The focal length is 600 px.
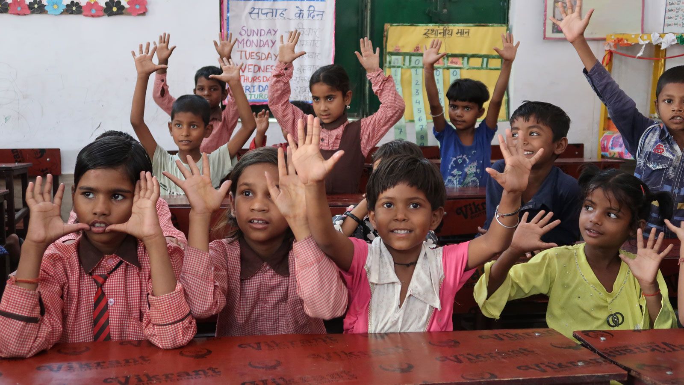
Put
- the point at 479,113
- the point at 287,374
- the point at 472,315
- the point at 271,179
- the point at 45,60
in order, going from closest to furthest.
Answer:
the point at 287,374 < the point at 271,179 < the point at 472,315 < the point at 479,113 < the point at 45,60

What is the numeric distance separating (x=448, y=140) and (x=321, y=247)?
2455 mm

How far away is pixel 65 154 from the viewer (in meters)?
5.27

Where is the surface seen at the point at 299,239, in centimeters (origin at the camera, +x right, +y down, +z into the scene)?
(-10, 10, 135)

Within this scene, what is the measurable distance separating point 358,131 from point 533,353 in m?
2.32

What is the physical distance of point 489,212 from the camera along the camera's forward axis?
8.18 feet

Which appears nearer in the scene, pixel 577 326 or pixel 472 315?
pixel 577 326

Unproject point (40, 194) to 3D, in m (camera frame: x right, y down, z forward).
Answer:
(-0.65, 0.00, 1.31)

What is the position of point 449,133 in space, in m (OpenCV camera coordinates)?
(0.66, -0.36, 3.70)

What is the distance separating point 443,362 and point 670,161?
1.77 m

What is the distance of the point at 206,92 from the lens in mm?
4090

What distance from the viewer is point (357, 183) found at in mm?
3379

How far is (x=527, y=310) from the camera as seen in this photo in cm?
212

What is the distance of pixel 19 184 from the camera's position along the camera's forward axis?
5.70 m

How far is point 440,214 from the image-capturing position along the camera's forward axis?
1.59 meters

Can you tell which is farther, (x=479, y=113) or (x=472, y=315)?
(x=479, y=113)

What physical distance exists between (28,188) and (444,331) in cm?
95

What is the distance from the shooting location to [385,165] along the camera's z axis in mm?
1575

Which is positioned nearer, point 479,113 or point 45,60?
point 479,113

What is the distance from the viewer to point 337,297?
1.35m

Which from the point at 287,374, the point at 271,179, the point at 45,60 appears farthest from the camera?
the point at 45,60

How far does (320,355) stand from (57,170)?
15.4ft

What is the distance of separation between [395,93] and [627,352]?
2.42 meters
